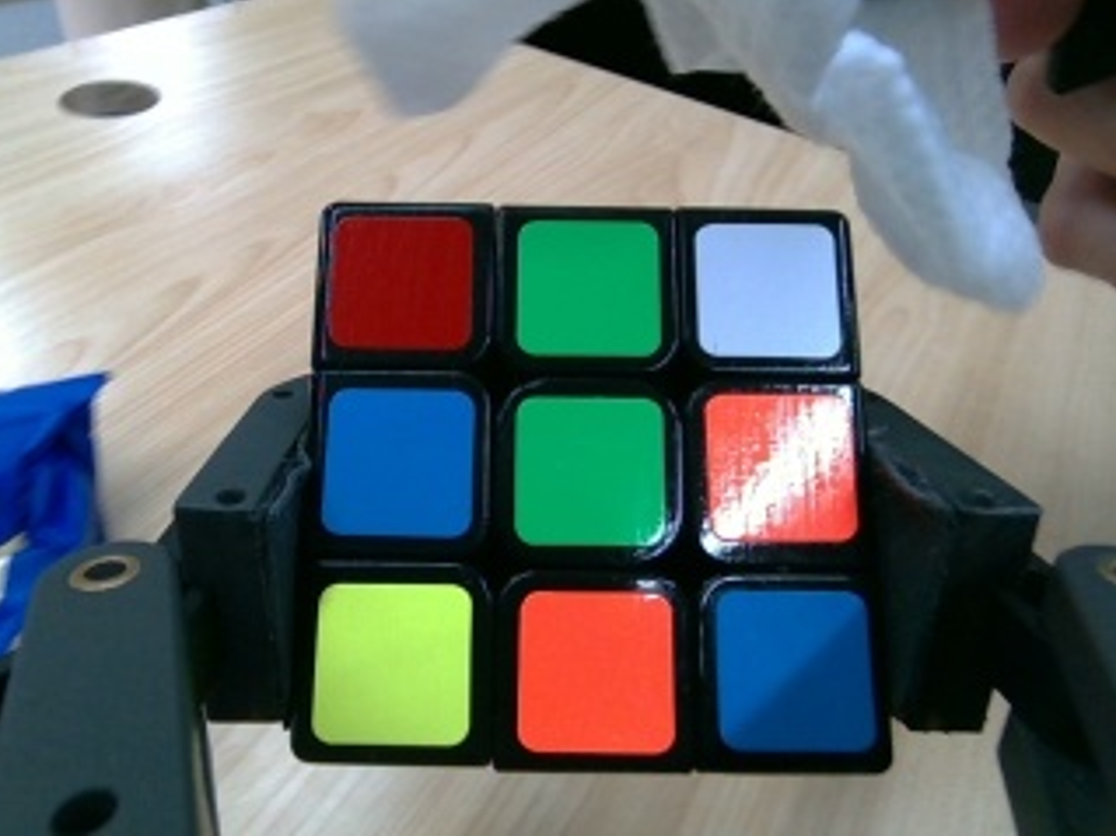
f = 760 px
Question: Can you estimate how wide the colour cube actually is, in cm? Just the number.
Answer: 6.1

